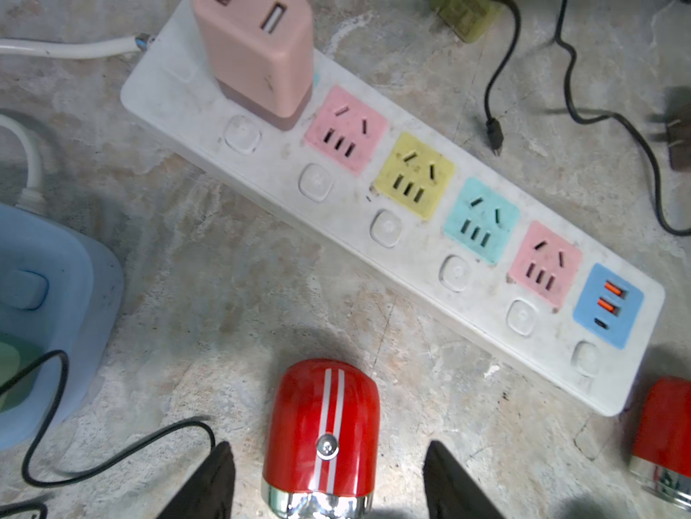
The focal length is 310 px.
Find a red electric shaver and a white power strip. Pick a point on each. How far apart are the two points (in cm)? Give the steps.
Red electric shaver: at (323, 439), depth ≈ 14.4 cm
White power strip: at (370, 264), depth ≈ 15.7 cm
Gap in the image plane ≈ 8.1 cm
Depth gap = 15.7 - 14.4 = 1.3 cm
Straight-line distance = √(gap in the image plane² + depth gap²) = √(8.1² + 1.3²) = 8.2 cm
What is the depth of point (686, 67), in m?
0.22
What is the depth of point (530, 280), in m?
0.16
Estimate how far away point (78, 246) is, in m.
0.14
